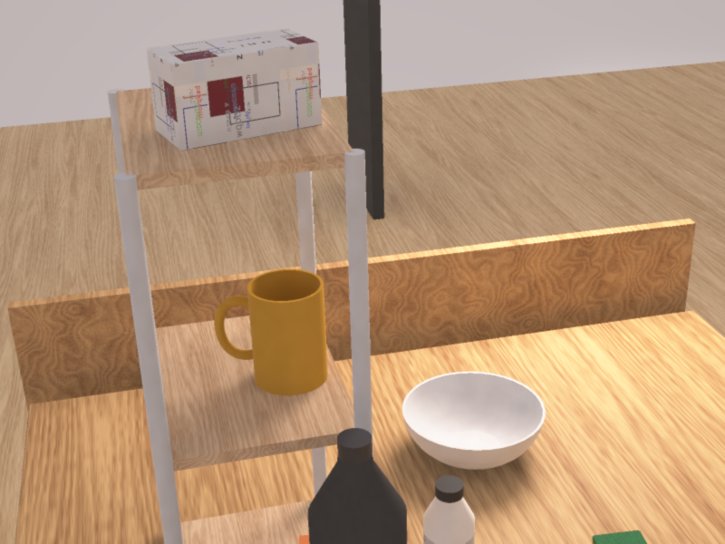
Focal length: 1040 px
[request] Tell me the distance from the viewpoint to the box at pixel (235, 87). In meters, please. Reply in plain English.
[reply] It's roughly 0.85 m from the lens.
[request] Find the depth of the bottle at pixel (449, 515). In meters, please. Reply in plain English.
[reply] 1.08 m or so.
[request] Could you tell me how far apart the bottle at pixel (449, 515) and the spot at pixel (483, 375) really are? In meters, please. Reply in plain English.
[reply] That's roughly 0.39 m.
